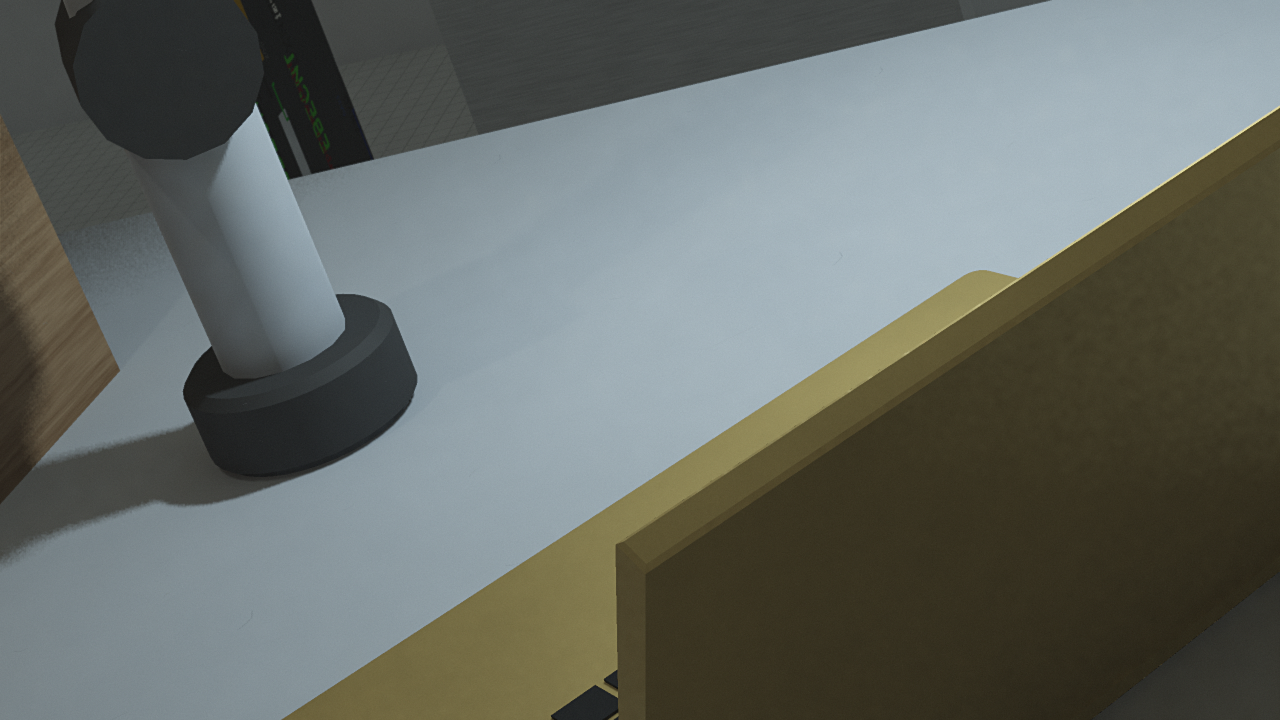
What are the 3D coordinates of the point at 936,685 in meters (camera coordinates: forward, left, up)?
(0.510, -0.065, -0.071)

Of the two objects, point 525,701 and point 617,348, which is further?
point 617,348

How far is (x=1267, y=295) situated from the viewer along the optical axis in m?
0.50

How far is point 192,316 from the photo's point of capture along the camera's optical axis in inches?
41.27

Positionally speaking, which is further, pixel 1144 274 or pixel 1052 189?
pixel 1052 189

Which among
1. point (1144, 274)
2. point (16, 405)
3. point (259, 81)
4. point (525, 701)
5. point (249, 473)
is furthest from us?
point (16, 405)

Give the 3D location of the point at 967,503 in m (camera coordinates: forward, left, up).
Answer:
(0.460, -0.065, -0.028)

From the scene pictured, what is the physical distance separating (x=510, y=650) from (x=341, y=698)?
0.175ft

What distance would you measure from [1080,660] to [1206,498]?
5.0 cm

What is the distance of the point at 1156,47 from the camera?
97.3 cm

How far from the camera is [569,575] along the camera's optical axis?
71.7 centimetres

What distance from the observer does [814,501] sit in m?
0.41

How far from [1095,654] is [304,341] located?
389 mm

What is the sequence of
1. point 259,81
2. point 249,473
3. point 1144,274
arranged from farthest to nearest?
1. point 249,473
2. point 259,81
3. point 1144,274

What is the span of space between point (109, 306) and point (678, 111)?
28.3 centimetres

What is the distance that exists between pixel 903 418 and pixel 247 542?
45.9 cm

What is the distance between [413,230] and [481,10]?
3.968ft

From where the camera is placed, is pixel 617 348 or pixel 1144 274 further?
pixel 617 348

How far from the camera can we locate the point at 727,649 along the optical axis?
0.43 m

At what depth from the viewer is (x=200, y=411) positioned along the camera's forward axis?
0.87 meters

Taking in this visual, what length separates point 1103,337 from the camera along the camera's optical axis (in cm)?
45.5

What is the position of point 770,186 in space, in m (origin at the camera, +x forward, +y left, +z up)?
(0.971, -0.055, 0.073)

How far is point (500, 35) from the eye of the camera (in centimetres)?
224.2
